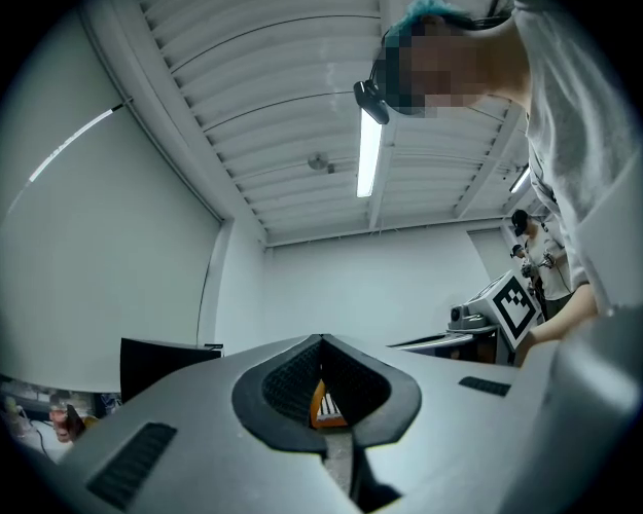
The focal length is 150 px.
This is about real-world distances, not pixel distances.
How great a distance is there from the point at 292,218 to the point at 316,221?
0.420 metres

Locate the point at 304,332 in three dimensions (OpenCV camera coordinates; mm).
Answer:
(-262, 1144, 2202)

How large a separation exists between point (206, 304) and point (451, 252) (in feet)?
12.774

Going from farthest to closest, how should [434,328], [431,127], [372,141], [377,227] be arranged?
[377,227]
[434,328]
[431,127]
[372,141]

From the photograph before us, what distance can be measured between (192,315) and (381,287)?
251.7 centimetres

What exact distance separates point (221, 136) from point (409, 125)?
210.3 centimetres

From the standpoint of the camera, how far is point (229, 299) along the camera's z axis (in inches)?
62.63

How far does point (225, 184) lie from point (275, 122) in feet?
3.125

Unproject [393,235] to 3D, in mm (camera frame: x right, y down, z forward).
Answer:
(1363, -399, 2777)

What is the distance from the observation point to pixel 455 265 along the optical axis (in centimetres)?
235.3

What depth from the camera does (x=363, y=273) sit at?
8.253 feet

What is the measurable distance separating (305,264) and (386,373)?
8.743 feet

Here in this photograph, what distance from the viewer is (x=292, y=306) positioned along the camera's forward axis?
2.393 m

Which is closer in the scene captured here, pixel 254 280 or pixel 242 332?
pixel 242 332

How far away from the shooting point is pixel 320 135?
1421 millimetres

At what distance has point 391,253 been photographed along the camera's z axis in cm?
261.9

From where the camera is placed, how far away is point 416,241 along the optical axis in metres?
2.673

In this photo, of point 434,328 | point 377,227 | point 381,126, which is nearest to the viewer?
point 381,126

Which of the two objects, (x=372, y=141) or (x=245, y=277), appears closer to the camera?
(x=372, y=141)

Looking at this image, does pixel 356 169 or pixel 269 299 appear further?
pixel 269 299

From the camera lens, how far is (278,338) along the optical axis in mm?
2185

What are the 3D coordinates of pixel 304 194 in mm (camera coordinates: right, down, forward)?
(-252, -902, 2144)

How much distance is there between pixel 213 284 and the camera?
148.2 cm
